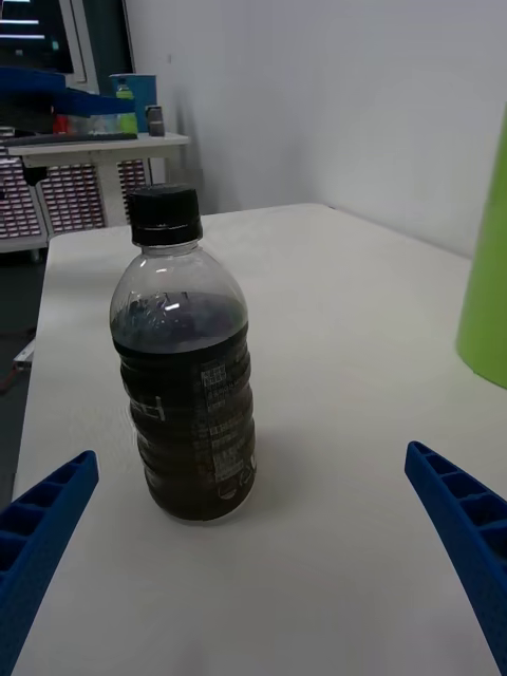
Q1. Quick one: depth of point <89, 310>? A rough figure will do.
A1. 0.51 meters

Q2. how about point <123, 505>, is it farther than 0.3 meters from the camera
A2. no

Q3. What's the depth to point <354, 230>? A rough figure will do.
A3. 0.77 meters

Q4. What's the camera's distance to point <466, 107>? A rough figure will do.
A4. 0.58 meters

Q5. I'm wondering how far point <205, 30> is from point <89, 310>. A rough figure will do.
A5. 1.41 meters

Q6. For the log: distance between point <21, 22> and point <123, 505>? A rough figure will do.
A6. 3.72 meters

